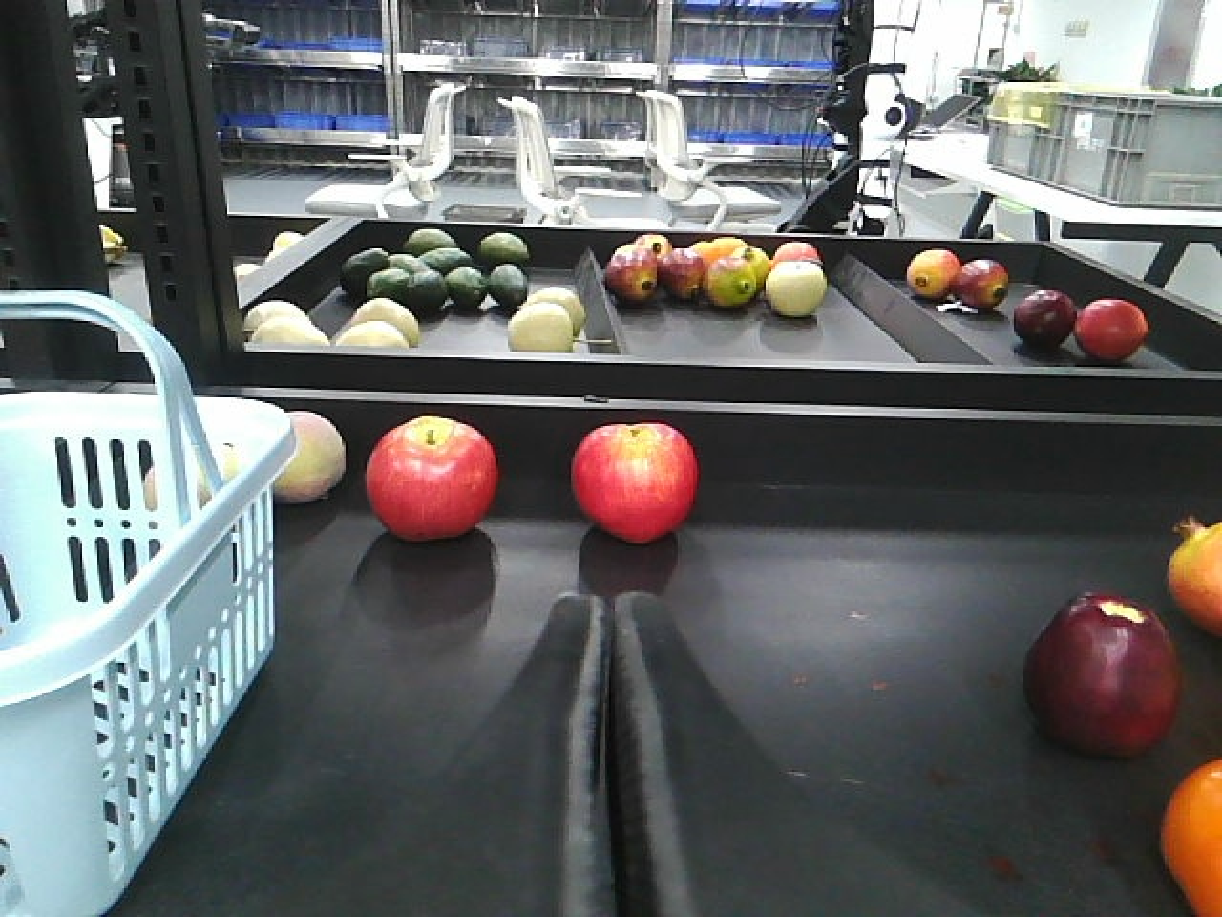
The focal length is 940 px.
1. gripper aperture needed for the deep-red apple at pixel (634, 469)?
0.095 m.
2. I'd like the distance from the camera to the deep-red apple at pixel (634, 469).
0.698 m.
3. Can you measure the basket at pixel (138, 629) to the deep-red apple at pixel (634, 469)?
0.392 m.
